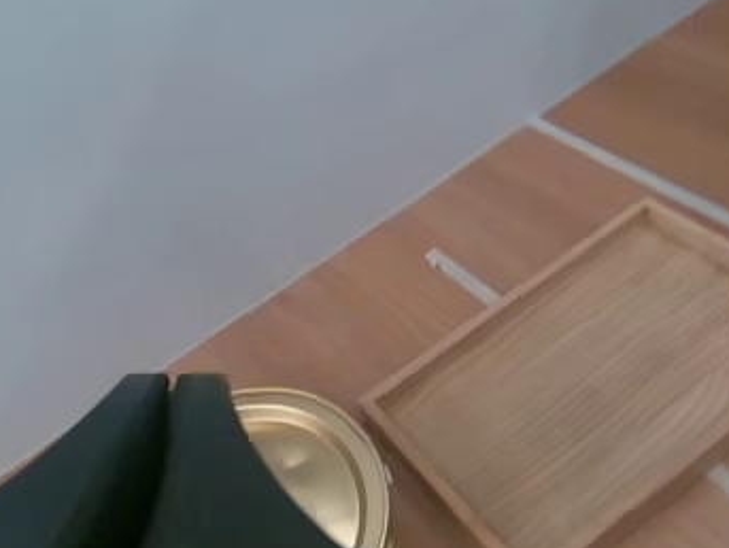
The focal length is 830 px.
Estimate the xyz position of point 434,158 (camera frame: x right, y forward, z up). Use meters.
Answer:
(0.058, 0.712, 0.099)

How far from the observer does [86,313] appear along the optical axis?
575mm

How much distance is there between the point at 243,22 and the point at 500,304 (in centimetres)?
25.0

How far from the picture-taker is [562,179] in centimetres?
64.0

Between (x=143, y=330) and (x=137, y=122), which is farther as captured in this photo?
(x=143, y=330)

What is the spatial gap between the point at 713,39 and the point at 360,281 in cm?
35.5

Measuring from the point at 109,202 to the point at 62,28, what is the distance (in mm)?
129

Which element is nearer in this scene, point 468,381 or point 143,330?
point 468,381

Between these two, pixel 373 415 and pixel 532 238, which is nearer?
pixel 373 415

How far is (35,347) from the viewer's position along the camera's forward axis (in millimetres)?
563

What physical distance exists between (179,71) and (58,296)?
176mm

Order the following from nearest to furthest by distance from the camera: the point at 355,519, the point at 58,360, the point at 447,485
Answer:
the point at 355,519
the point at 447,485
the point at 58,360

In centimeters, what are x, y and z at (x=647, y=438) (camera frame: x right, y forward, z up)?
(15.4, 49.2, -9.0)

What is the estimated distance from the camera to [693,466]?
480mm

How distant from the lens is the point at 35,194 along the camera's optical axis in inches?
19.47

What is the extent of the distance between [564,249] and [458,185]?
0.357 feet

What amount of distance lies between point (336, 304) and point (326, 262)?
46 mm

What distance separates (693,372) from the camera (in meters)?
0.510

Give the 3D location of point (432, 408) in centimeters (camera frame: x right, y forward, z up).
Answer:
(4.0, 53.4, -8.3)

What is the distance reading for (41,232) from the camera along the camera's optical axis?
0.514 meters

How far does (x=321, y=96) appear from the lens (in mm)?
598

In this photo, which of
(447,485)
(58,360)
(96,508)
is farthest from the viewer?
(58,360)

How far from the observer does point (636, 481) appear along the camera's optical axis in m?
0.476
